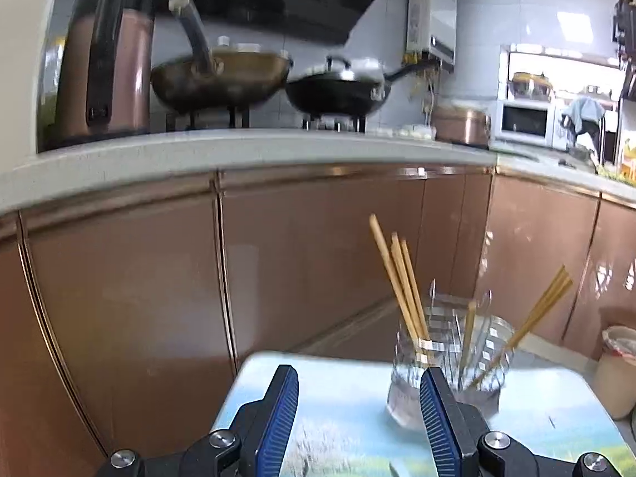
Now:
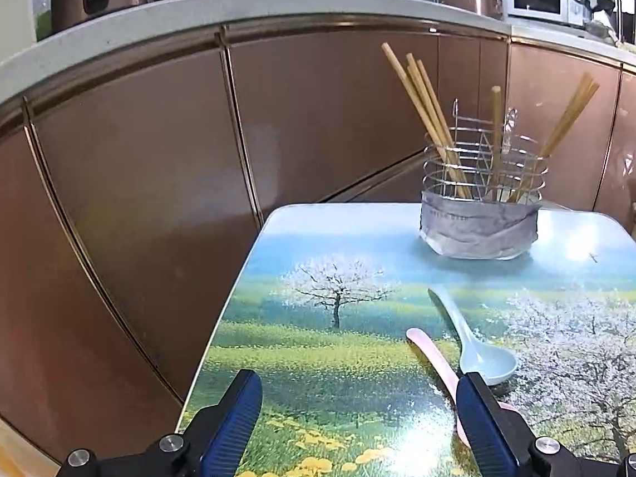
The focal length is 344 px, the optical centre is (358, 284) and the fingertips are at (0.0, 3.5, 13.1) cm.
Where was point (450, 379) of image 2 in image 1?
out of view
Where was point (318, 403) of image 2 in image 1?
out of view
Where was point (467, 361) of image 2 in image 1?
out of view
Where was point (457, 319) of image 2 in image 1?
out of view
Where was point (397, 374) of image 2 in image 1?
out of view
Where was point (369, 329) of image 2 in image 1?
out of view
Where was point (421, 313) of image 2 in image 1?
out of view
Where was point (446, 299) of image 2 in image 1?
[404, 475]
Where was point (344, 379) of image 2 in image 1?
out of view
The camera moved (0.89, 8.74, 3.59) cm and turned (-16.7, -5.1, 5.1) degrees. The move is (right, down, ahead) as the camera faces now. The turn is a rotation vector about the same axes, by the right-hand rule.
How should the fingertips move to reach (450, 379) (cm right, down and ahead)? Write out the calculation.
In image 1: out of view, so can't triangulate
Estimated depth ~ 27.0 cm
Right of the camera ~ 7.7 cm
Down from the camera ~ 7.9 cm
Offset = (right, down, depth) - fingertips = (7.7, 7.9, 27.0) - (0.0, 3.5, 13.1) = (7.7, 4.4, 13.9) cm
Between the fingers? no
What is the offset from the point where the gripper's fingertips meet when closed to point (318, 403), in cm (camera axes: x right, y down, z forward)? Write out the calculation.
In image 1: out of view, so can't triangulate
Estimated depth ~ 27.2 cm
Right of the camera ~ -3.3 cm
Down from the camera ~ 9.9 cm
Offset = (right, down, depth) - fingertips = (-3.3, 9.9, 27.2) - (0.0, 3.5, 13.1) = (-3.3, 6.4, 14.1) cm
Between the fingers? no
